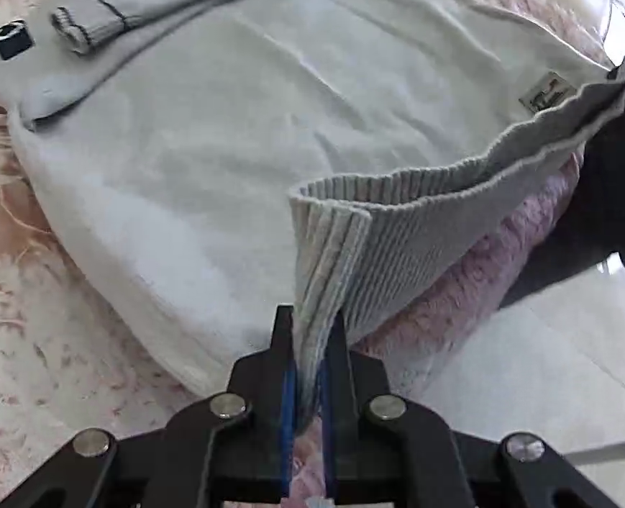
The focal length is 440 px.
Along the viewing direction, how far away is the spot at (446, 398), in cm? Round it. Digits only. 70
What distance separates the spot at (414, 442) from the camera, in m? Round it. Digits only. 0.07
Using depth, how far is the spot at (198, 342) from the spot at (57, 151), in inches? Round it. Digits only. 5
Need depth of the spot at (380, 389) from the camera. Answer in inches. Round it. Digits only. 4
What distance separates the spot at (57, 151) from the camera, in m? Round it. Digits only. 0.21
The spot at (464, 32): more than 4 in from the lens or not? Yes
